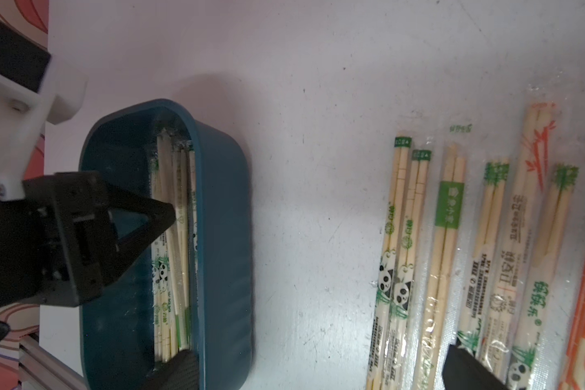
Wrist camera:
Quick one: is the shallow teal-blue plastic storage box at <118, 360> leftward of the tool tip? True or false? True
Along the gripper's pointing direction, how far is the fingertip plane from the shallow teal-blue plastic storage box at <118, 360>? 0.118m
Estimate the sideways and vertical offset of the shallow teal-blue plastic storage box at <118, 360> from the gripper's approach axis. 0.211m left, then 0.163m down
